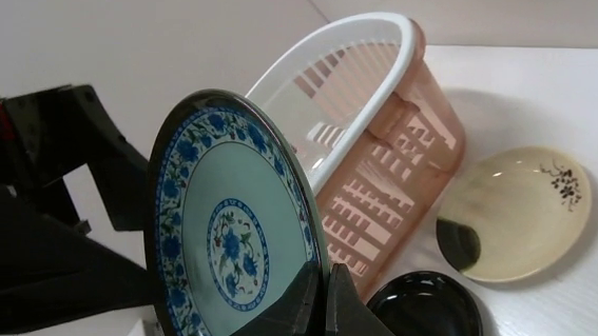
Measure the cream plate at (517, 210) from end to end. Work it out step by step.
Real span ≈ 14.8 cm
Opposite edges: (441, 248), (587, 180)
Span in pixels = √((587 - 441)² + (248 - 180)²) = 161 px
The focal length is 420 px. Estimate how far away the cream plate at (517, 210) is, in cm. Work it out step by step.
Distance = focal length × real span / span in pixels = 420 × 14.8 / 161 = 38.6 cm
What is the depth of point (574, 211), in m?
0.368
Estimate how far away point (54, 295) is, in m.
0.201
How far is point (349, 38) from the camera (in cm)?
52.8
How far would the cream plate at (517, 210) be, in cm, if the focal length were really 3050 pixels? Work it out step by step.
Distance = focal length × real span / span in pixels = 3050 × 14.8 / 161 = 280.4 cm
